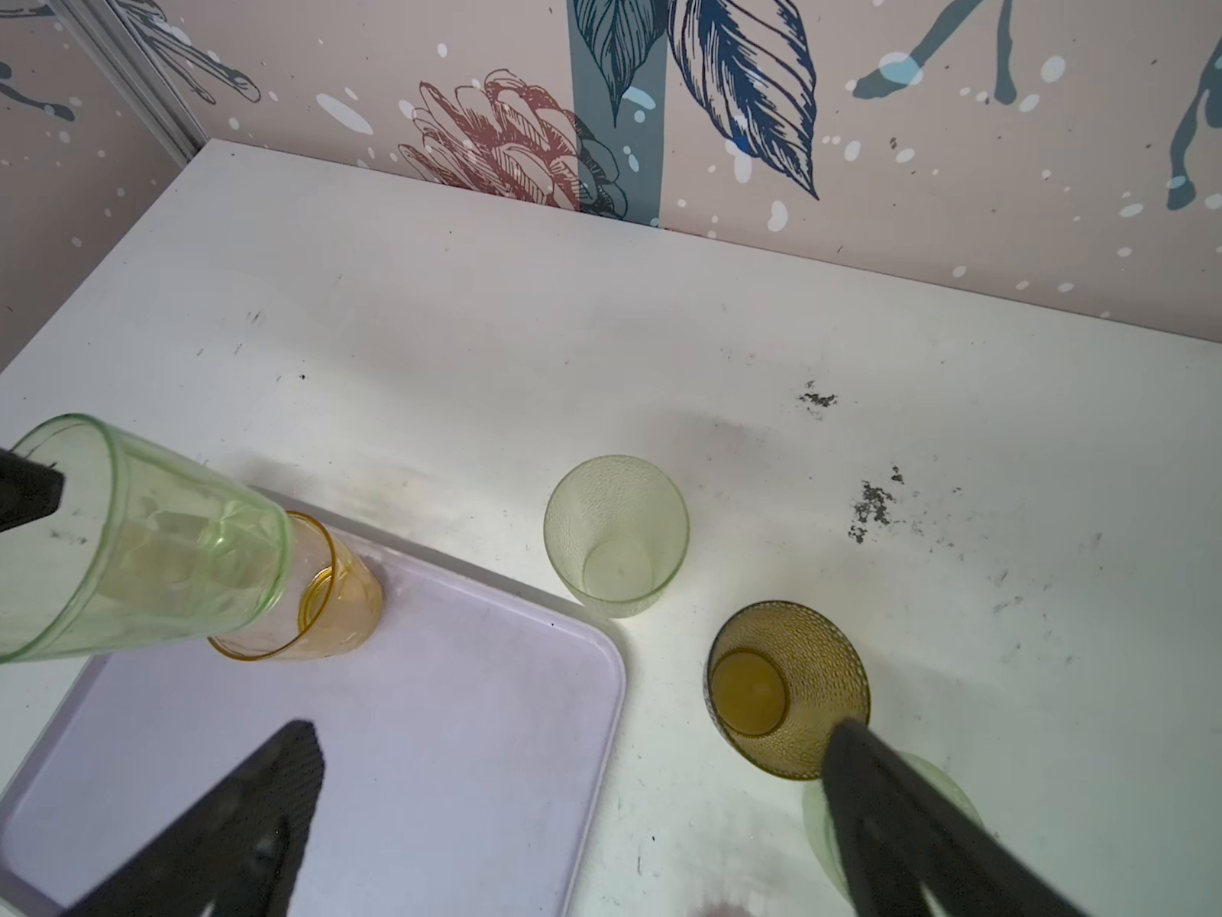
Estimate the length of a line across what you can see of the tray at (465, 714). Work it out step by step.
True span ~ 40.6 cm
Edge pixels: (50, 723), (615, 723)
Span in pixels = 615 - 50 = 565 px
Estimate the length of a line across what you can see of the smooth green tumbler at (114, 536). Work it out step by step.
True span ~ 7.0 cm
Edge pixels: (103, 422), (126, 648)
Span in pixels = sqrt((126 - 103)**2 + (648 - 422)**2) = 227 px
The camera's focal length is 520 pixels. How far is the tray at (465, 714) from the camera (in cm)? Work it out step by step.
Depth = focal length * true span / span in pixels = 520 * 40.6 / 565 = 37.4 cm
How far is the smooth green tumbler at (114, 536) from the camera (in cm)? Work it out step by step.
Depth = focal length * true span / span in pixels = 520 * 7.0 / 227 = 16.0 cm
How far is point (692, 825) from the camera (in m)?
0.31
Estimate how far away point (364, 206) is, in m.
0.58
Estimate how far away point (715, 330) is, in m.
0.46
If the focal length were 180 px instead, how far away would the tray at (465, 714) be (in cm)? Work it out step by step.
Depth = focal length * true span / span in pixels = 180 * 40.6 / 565 = 12.9 cm
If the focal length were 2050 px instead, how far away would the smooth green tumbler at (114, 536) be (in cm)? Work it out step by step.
Depth = focal length * true span / span in pixels = 2050 * 7.0 / 227 = 63.2 cm
